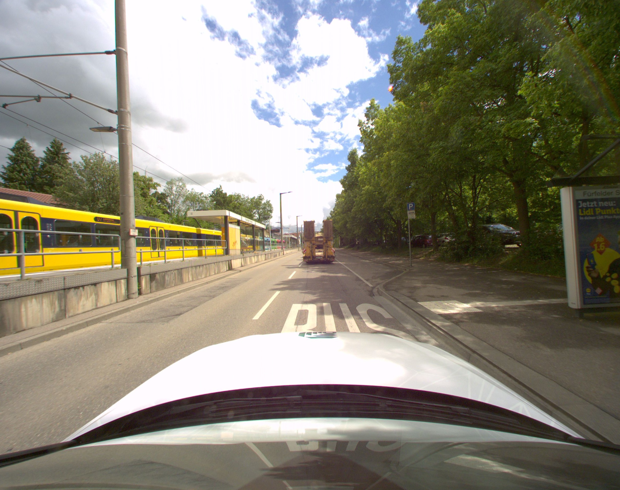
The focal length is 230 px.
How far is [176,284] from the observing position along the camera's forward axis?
337 inches

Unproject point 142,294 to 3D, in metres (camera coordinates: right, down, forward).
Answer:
(-5.09, 1.51, 6.90)

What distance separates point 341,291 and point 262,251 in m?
16.3

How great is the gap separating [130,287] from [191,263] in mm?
3126

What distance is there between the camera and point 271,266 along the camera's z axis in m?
17.0

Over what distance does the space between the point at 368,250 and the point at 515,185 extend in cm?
2760

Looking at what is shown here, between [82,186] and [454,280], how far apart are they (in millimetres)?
26636

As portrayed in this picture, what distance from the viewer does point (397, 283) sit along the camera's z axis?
8.16m

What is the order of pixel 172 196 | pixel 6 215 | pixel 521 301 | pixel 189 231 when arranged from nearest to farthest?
pixel 521 301, pixel 6 215, pixel 189 231, pixel 172 196

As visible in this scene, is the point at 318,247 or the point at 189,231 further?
the point at 318,247

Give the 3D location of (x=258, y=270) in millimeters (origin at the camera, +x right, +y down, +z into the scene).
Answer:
(-3536, 1683, 14790)

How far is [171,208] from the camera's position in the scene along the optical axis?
134ft

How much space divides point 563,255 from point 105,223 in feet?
56.3

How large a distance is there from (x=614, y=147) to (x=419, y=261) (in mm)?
12662

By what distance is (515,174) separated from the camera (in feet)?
29.2

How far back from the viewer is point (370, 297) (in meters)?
7.01

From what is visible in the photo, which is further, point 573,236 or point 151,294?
point 151,294

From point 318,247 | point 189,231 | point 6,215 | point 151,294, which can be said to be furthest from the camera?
point 318,247

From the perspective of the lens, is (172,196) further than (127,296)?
Yes

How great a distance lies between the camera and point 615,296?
390 centimetres

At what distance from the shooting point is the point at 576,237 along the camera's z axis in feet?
12.8

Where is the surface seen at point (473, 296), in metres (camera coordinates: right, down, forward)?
(3.88, 1.27, 5.65)

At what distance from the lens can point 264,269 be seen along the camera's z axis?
598 inches
